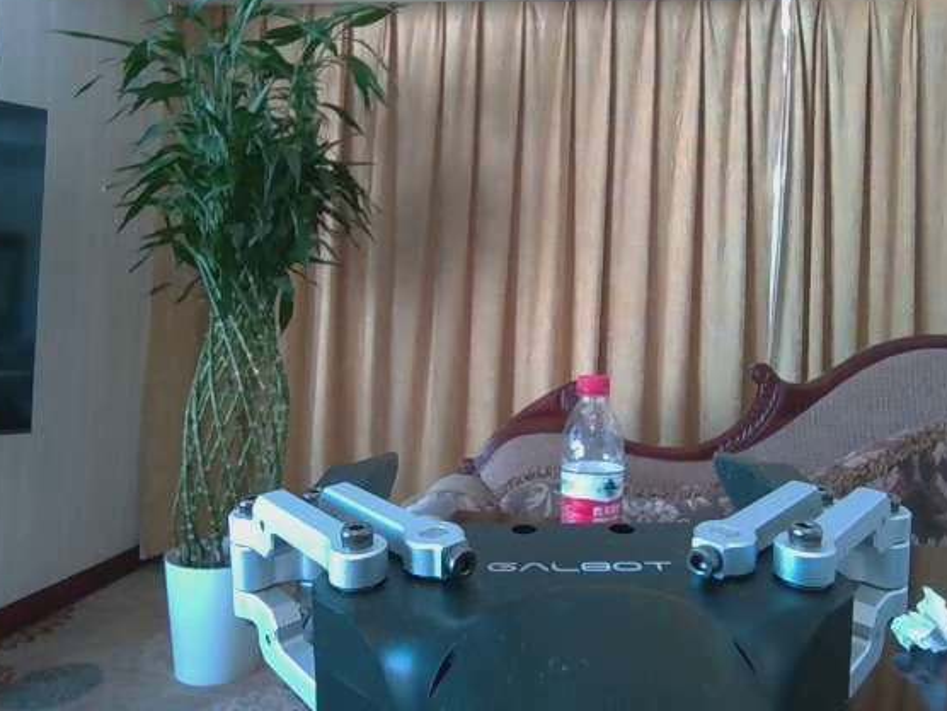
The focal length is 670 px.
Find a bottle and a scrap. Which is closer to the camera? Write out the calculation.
Bottle: pixel (590, 452), depth ≈ 64.3 cm
Scrap: pixel (925, 624), depth ≈ 54.6 cm
Compare the depths: 54.6 < 64.3
Closer: scrap
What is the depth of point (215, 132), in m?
1.928
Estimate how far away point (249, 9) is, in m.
1.932
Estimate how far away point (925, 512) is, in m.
1.637
